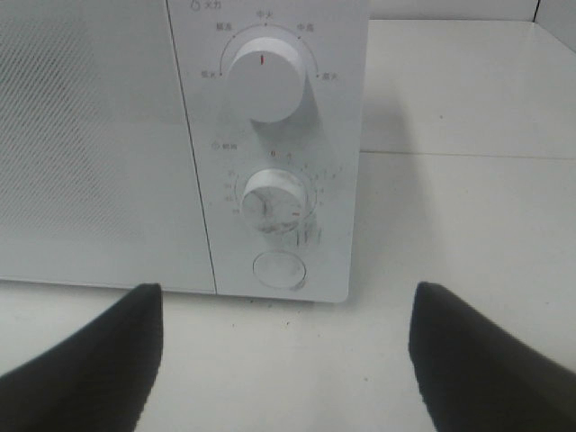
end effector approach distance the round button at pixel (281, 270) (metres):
0.16
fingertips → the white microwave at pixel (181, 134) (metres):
0.16
